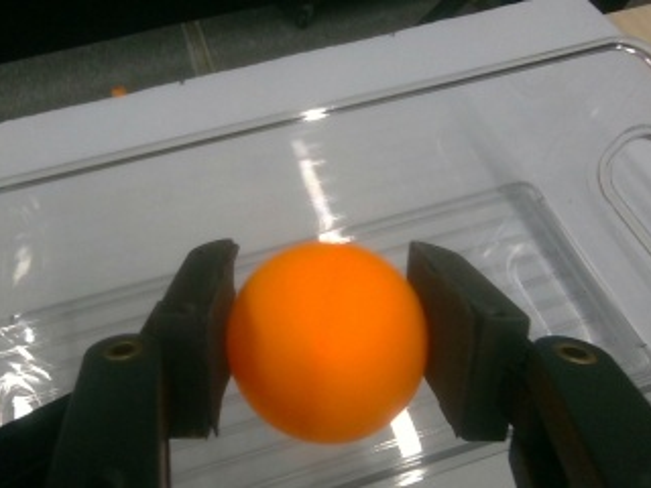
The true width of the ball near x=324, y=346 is 3.8 centimeters.
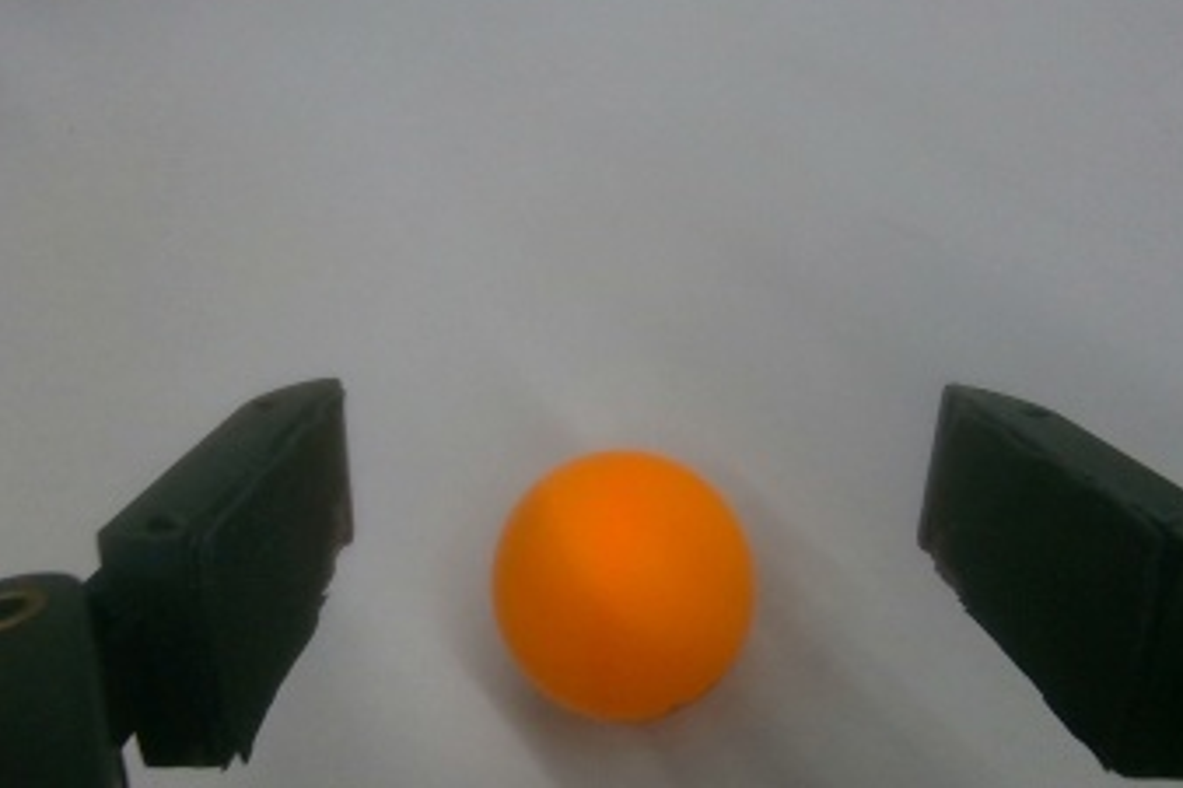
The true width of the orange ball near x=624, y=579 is 4.0 centimeters.
